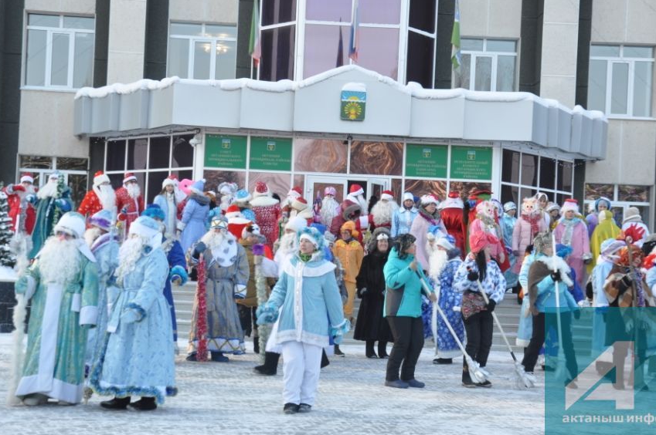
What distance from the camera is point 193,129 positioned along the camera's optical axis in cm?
2508

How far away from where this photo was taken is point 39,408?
958cm

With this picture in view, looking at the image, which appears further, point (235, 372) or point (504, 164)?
point (504, 164)

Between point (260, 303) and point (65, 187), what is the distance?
599 cm

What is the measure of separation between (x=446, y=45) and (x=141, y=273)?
64.5 ft

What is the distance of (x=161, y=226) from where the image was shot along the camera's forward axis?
10.3 meters

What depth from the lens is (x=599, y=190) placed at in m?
29.1

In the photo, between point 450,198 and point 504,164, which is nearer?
point 450,198

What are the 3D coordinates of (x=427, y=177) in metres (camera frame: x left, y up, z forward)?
(-2.15, 0.87, 25.49)

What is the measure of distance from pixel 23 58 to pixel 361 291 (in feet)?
50.6

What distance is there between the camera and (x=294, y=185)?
25.3m

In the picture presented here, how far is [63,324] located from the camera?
982 centimetres

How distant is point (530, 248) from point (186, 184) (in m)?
7.32

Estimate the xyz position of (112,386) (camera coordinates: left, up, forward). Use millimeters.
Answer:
(1731, -1356, 9490)

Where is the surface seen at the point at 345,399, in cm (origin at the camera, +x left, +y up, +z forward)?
(-16, -168, 1089)

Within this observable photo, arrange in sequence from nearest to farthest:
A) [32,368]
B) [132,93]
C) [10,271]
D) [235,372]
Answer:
[32,368], [235,372], [10,271], [132,93]

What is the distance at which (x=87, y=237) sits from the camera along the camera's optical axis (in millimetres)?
10439

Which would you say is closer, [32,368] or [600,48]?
[32,368]

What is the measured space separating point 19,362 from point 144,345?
43.2 inches

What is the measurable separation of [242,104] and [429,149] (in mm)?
4204

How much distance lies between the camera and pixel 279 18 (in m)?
27.1

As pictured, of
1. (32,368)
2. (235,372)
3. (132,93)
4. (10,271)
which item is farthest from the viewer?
(132,93)

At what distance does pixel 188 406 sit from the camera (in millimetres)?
9974
